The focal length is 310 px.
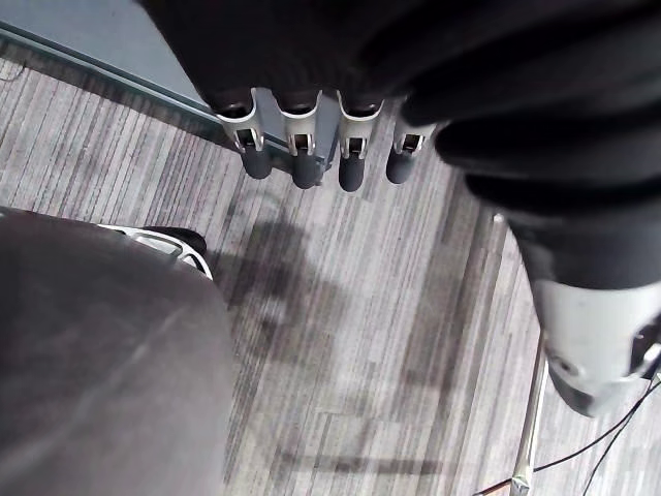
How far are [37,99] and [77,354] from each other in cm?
61.9

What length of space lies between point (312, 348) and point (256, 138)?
0.56 metres

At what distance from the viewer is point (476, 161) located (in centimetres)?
7.2

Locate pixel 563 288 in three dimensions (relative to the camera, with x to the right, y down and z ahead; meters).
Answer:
(0.060, 0.009, 0.085)

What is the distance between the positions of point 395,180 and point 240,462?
0.65 metres

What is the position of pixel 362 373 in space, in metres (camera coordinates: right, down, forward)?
(0.047, 0.254, 0.684)

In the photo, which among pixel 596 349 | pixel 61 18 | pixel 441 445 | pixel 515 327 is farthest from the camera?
pixel 515 327

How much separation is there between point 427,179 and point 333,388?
0.51m

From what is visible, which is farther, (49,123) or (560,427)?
(560,427)

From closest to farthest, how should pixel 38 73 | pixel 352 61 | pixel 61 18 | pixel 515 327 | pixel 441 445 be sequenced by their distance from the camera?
1. pixel 352 61
2. pixel 61 18
3. pixel 38 73
4. pixel 441 445
5. pixel 515 327

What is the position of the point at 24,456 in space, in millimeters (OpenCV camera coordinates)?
(-96, 60, 93)

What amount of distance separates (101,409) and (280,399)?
0.56 meters

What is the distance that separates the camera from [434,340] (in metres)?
0.75

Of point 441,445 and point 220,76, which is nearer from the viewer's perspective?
point 220,76

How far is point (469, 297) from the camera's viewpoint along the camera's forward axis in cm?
78.2

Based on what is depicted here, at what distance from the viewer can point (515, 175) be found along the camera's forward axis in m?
0.07

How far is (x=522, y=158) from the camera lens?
2.51 inches

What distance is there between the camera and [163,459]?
0.13 meters

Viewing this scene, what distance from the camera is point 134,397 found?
130 mm

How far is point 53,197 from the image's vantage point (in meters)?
0.51

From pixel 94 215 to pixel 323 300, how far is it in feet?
1.40

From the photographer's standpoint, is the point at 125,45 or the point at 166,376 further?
the point at 125,45

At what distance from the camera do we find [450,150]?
76mm
